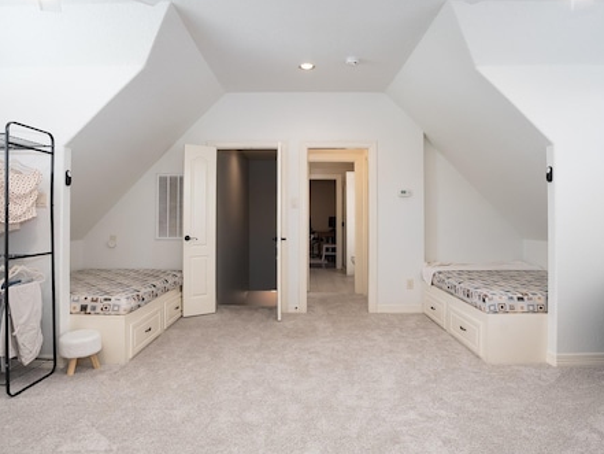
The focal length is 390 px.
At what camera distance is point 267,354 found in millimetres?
3274

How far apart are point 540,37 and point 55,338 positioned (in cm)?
415

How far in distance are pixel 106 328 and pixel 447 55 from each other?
3482 millimetres

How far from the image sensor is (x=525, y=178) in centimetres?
372

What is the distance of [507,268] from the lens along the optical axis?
4441mm

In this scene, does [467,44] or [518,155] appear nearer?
[467,44]

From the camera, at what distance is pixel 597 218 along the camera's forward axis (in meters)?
2.97

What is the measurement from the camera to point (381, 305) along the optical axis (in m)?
4.65

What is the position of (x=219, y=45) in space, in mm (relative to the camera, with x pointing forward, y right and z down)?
(3396, -716, -1580)

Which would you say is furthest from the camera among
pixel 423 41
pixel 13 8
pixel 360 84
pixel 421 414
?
pixel 360 84

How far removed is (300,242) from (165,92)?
2.18 meters

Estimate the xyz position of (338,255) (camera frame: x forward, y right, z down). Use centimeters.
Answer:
(877, 84, 64)

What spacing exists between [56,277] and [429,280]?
362cm

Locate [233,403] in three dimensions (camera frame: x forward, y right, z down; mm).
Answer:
(2403, -418, 1080)

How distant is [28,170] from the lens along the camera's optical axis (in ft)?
9.65

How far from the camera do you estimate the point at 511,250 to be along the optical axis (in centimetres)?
487

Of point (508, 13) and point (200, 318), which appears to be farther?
point (200, 318)

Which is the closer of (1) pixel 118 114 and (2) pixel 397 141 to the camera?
(1) pixel 118 114

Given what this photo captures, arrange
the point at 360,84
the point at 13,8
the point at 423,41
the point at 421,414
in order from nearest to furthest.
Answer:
the point at 421,414, the point at 13,8, the point at 423,41, the point at 360,84

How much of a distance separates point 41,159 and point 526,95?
3.73 meters

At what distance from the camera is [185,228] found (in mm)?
4364

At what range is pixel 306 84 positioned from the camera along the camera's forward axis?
4346mm

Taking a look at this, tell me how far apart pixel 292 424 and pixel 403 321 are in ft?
7.92
